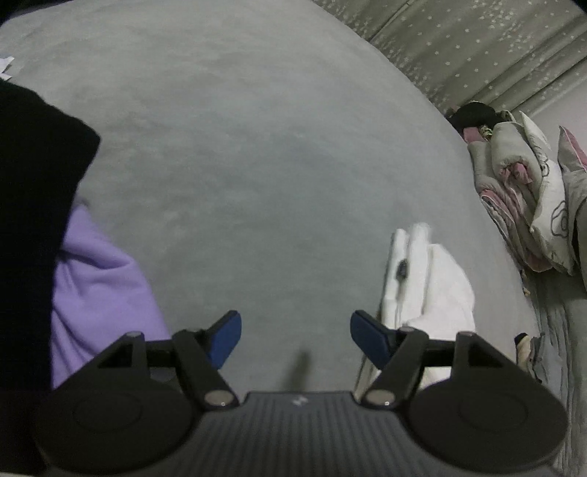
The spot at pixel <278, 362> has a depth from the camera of 17.1 cm.
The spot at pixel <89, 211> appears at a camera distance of 13.5 cm.
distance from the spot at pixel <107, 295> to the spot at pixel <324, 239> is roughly 18.2 cm
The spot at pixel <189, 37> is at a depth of 26.0 cm.
